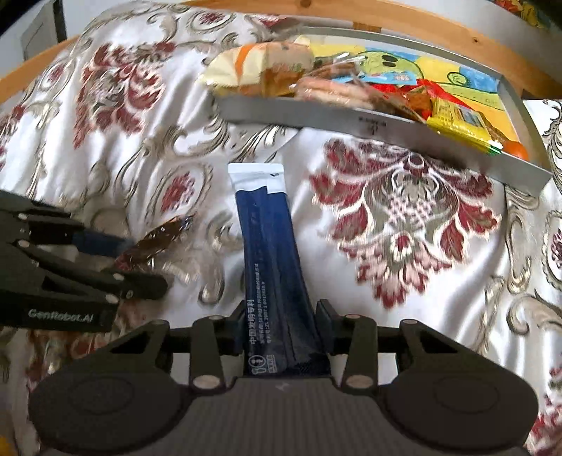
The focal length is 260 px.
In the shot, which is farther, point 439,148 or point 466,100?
point 466,100

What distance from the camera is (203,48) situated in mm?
261

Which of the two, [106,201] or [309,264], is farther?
[106,201]

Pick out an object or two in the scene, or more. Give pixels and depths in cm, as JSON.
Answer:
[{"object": "grey metal tray", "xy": [351, 118], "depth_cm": 19.8}]

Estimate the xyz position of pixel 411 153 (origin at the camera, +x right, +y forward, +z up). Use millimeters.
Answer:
(110, 197, 79)

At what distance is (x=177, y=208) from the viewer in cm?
20.2

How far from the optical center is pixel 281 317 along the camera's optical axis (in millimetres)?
124

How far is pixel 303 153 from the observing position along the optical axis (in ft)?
0.69

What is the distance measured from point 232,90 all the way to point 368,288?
0.21 metres

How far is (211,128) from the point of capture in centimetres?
27.0

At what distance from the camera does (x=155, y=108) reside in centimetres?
23.6

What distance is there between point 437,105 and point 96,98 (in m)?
0.35

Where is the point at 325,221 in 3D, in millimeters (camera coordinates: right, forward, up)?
(31, 189, 17)

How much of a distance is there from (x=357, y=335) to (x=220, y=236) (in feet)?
0.43

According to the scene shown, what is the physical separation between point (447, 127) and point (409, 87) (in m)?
0.10

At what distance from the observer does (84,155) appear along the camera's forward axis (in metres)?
0.21

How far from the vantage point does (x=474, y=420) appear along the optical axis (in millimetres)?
34

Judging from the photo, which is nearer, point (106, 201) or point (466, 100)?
point (106, 201)
